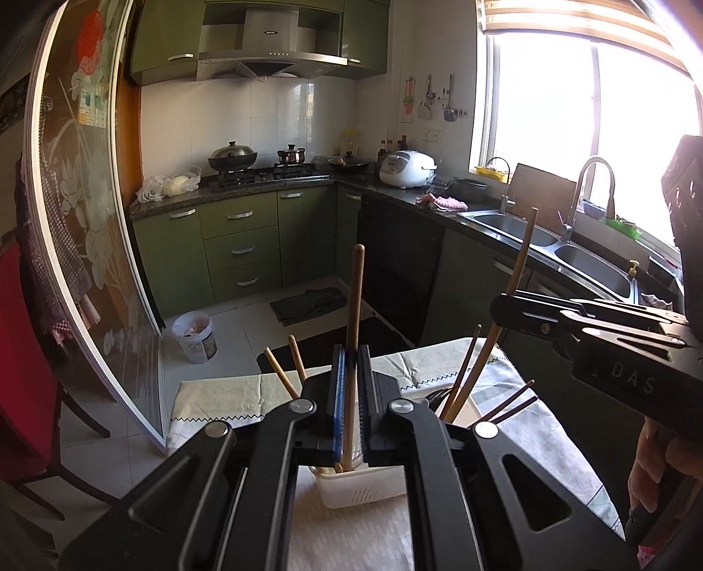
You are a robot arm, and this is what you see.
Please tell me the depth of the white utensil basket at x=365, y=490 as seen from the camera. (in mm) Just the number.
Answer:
193
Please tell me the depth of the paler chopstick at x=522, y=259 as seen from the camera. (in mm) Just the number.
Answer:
143
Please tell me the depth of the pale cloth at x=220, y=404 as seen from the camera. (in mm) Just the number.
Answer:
352
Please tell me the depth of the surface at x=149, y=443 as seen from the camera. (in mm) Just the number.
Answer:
800
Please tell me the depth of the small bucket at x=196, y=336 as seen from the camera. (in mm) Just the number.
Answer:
1196
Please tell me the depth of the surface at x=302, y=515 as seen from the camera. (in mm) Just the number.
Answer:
227
